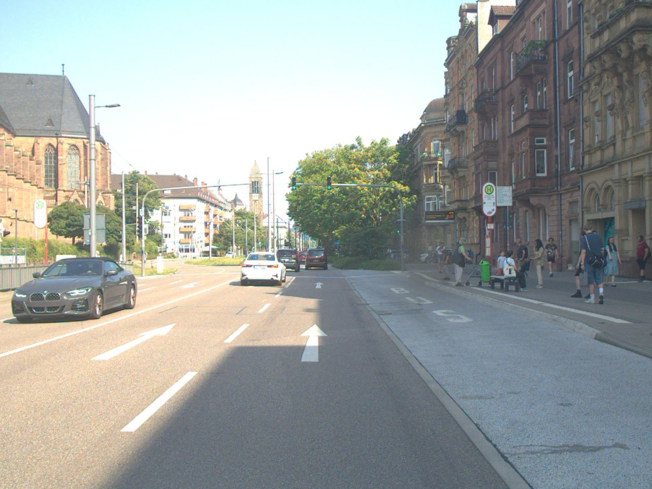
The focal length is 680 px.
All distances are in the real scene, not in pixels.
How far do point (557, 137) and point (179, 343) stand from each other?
100 feet

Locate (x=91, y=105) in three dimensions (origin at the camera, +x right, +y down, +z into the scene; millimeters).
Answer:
(-11612, -6564, 34264)

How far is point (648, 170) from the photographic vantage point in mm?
26310

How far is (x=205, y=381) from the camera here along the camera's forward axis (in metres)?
8.19

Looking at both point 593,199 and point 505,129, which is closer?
point 593,199

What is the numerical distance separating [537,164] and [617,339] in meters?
32.0

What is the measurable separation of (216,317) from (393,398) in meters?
9.77

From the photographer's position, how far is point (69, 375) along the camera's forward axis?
854 centimetres

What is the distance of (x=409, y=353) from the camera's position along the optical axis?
10460mm

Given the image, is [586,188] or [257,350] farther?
[586,188]

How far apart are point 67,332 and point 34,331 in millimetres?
960

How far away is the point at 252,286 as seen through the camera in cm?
3045

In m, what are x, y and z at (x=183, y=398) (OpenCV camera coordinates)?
(-1.47, 1.52, 7.16)

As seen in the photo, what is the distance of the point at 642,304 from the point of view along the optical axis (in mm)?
16135

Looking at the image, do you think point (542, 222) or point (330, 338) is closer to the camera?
point (330, 338)

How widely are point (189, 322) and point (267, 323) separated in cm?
170

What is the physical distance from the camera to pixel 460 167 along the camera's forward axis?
197 feet

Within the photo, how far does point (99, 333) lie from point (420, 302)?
9.58 m

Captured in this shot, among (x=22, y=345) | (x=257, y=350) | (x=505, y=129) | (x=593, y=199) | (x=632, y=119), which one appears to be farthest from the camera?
(x=505, y=129)

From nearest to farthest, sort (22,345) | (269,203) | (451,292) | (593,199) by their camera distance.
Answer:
1. (22,345)
2. (451,292)
3. (593,199)
4. (269,203)

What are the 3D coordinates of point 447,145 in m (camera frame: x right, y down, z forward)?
(12.22, -9.45, 68.36)

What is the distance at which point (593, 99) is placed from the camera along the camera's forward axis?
3259cm

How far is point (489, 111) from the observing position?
1934 inches
